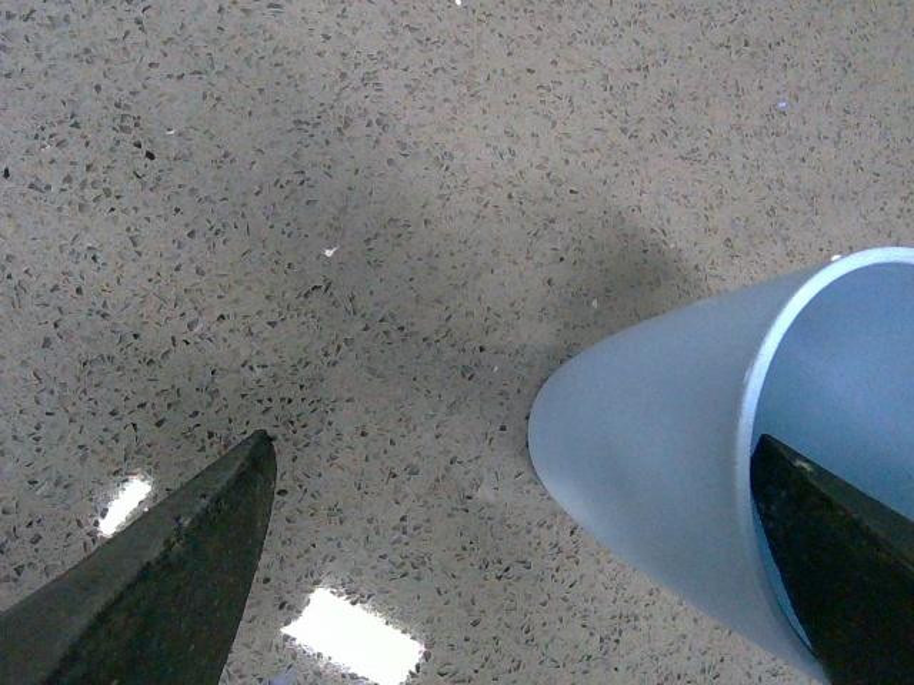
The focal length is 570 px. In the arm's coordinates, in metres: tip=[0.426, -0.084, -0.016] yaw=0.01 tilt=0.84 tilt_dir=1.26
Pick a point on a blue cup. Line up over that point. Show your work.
Blue cup: pixel (666, 450)
Where the gripper would land: (394, 482)
Offset right in the picture ≈ 0.027 m
Offset up in the picture ≈ 0.005 m
Picture right, in the arm's axes = (cos(yaw), sin(yaw)) = (cos(0.01), sin(0.01)) = (1.000, 0.010)
Picture up, in the arm's axes = (-sin(yaw), cos(yaw)) = (-0.010, 1.000)
Move = offset right * picture right + offset up * picture up = 0.027 * (1.000, 0.010) + 0.005 * (-0.010, 1.000) = (0.027, 0.005) m
Target = tip + move = (0.426, -0.084) + (0.027, 0.005) = (0.453, -0.079) m
Distance to move = sqrt(0.027^2 + 0.005^2) = 0.027 m
Lined up before moving (within 0.02 m)? 0.027 >= 0.02, so no
